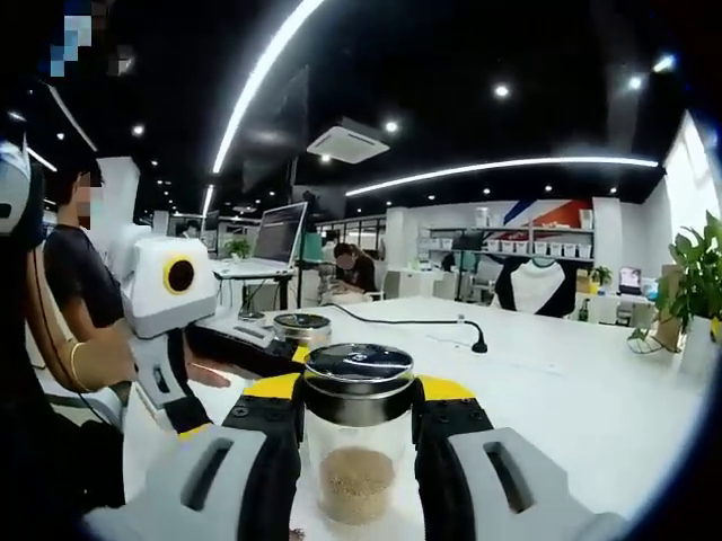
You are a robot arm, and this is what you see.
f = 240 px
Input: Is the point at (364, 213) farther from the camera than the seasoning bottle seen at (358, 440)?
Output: Yep.
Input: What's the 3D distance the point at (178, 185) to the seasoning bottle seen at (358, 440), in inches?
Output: 279.1in.
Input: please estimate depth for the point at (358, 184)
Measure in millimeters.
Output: 5289mm.
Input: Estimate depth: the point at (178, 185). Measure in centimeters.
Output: 473.4cm.
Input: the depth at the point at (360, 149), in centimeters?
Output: 321.3cm.
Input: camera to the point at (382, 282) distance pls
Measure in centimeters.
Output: 270.2cm.
